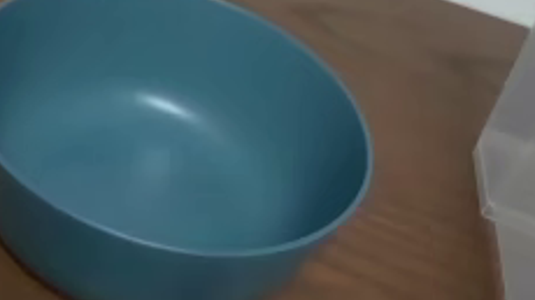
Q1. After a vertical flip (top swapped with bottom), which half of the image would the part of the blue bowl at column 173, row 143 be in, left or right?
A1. left

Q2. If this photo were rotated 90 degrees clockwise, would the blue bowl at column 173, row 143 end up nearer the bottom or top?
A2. top

